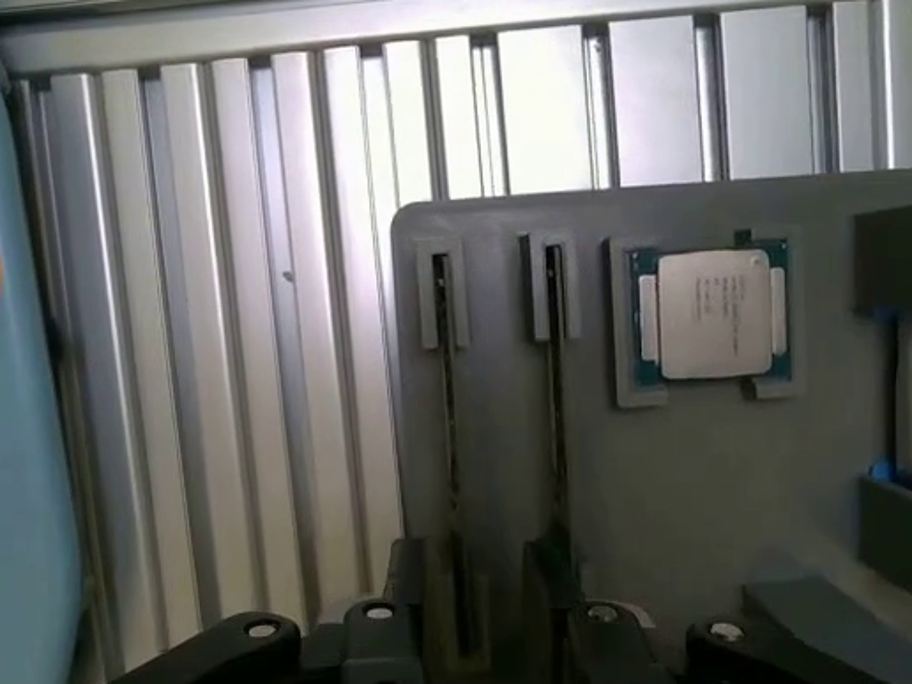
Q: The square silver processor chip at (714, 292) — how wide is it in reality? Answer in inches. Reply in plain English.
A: The real width of the square silver processor chip at (714, 292) is roughly 1.5 in.
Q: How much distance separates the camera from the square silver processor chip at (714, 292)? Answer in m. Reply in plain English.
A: Seen from the camera, the square silver processor chip at (714, 292) lies at a depth of 0.231 m.
